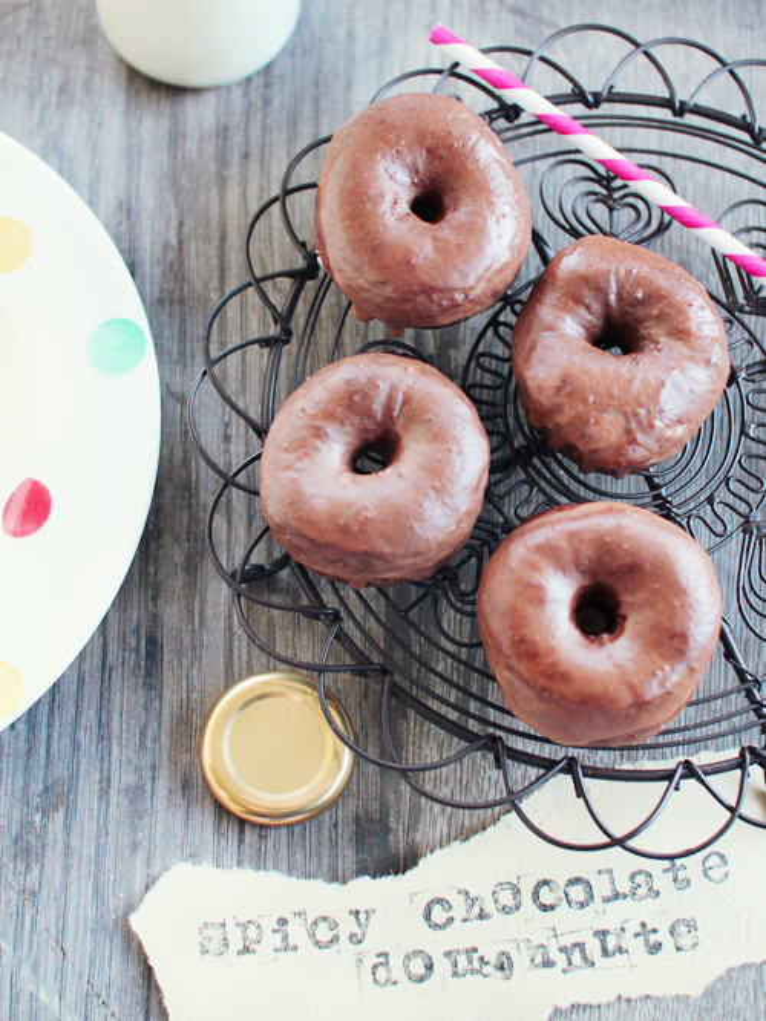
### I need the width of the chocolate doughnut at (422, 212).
From the image, the width of the chocolate doughnut at (422, 212) is estimated at 2.7 inches.

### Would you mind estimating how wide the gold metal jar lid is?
The true width of the gold metal jar lid is 1.9 inches.

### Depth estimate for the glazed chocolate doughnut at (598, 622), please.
The distance between the lens and the glazed chocolate doughnut at (598, 622) is 13.2 inches.

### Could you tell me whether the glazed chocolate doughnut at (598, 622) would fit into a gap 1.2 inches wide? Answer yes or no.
No

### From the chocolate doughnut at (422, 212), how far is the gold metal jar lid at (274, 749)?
From the chocolate doughnut at (422, 212) to the gold metal jar lid at (274, 749) it is 6.9 inches.

